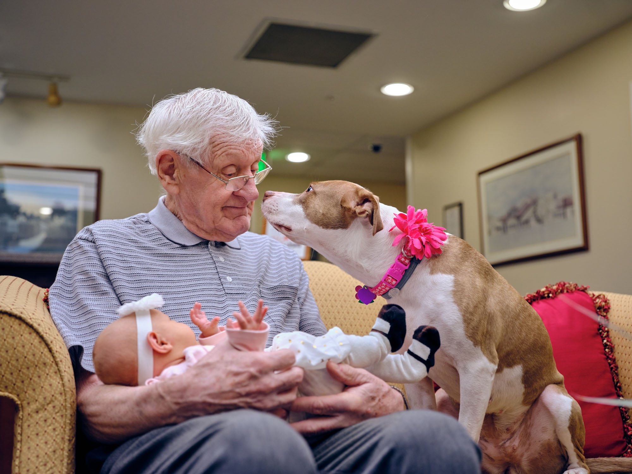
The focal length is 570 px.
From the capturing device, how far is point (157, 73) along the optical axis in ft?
14.1

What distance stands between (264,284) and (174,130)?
0.48 m

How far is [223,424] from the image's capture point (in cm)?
85

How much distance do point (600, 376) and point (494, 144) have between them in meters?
3.12

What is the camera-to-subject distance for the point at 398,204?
7.45m

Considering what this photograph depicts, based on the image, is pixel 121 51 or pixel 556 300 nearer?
pixel 556 300

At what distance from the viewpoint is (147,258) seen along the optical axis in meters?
1.40

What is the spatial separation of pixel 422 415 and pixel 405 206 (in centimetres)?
660

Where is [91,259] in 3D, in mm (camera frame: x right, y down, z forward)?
(-528, 54, 1337)

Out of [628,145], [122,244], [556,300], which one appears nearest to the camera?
[122,244]

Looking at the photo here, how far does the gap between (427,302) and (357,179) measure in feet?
20.8

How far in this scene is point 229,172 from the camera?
154 cm

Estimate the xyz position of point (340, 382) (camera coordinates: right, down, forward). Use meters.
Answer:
(0.05, 0.28, 1.10)

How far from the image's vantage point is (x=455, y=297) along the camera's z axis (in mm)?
1375

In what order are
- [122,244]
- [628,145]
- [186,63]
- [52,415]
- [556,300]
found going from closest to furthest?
[52,415] → [122,244] → [556,300] → [628,145] → [186,63]

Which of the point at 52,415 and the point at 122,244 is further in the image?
the point at 122,244

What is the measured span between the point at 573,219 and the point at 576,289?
2005mm

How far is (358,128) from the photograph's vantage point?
553 centimetres

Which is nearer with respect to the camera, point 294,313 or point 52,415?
point 52,415

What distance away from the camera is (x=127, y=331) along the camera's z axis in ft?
3.54

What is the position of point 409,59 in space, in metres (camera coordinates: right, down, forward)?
(0.66, -1.25, 4.00)

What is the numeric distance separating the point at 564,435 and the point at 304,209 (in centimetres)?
89

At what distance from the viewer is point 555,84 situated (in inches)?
160
